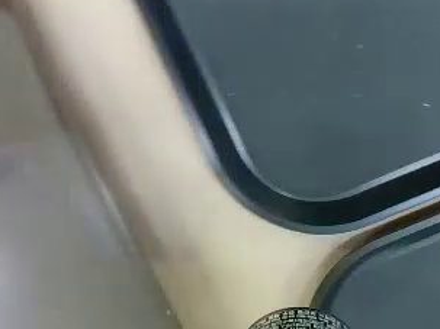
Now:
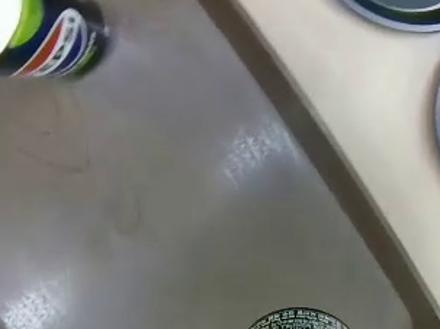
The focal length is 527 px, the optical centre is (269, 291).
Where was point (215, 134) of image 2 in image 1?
[79, 297]
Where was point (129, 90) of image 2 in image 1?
[0, 235]
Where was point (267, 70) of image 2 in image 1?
[136, 245]
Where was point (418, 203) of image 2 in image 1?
out of view
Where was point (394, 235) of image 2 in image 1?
out of view
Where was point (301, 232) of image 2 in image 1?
out of view
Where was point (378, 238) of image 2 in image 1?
out of view
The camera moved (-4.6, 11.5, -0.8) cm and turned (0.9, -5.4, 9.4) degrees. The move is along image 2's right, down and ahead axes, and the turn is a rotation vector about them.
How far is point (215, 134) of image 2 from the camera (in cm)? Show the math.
Match in image 1: (79, 297)
Lens distortion: too large to triangulate
Depth ≈ 29.8 cm
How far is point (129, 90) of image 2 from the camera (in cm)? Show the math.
Match in image 1: (0, 235)
Lens distortion: too large to triangulate
Depth ≈ 29.0 cm
